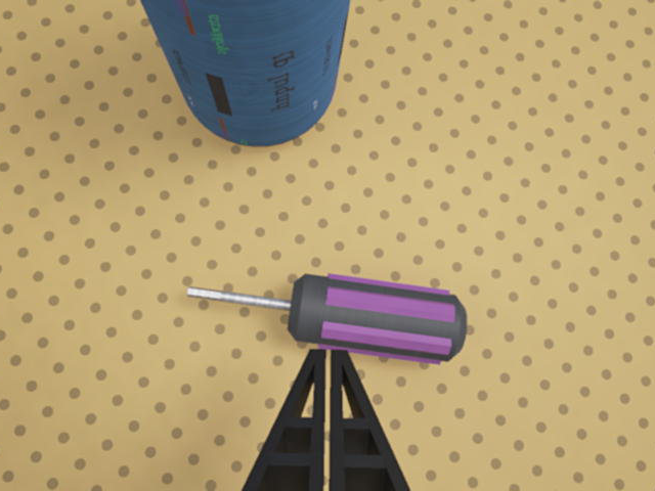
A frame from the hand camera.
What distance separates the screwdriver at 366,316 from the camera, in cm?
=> 15.3
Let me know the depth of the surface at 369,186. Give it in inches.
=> 7.2
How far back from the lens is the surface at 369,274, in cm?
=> 17.7
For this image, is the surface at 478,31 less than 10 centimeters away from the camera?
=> No
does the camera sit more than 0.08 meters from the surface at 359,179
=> Yes
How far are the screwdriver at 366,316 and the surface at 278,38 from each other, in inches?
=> 3.1
